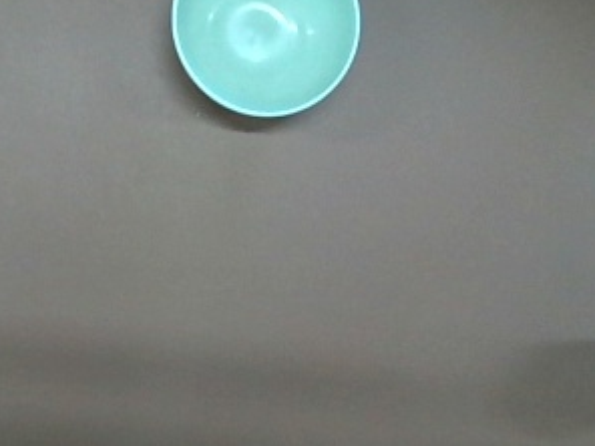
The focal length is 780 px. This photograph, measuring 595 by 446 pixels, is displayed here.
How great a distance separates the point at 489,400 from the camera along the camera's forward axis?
2.173 feet

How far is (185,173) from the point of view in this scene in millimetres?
599

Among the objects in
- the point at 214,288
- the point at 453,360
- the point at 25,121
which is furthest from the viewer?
the point at 453,360

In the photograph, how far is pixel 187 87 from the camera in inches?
23.48

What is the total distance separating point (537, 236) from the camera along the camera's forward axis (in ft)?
2.183

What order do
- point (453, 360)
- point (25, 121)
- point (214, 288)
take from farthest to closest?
1. point (453, 360)
2. point (214, 288)
3. point (25, 121)

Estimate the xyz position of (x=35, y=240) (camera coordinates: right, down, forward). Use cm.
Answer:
(-20.1, 1.3, 57.4)

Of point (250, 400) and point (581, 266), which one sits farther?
point (581, 266)

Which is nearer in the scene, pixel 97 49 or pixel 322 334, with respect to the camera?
pixel 97 49

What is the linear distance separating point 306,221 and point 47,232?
20.2 cm

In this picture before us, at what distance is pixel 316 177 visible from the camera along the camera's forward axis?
2.041 ft

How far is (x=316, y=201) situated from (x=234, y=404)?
0.568 ft

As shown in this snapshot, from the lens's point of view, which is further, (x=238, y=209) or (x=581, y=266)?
(x=581, y=266)

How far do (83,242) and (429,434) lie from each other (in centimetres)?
32.0

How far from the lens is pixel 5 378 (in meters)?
0.573

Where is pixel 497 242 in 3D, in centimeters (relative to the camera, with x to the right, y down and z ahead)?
(15.8, 1.6, 65.8)

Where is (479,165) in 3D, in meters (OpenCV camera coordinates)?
(0.142, -0.046, 0.652)

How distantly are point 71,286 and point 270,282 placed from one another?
6.11 inches

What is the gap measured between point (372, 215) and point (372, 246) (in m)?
0.024

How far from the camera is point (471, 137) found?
0.649m

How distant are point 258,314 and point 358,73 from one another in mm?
205

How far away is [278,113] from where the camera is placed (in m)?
0.563

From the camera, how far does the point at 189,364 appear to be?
0.605 metres
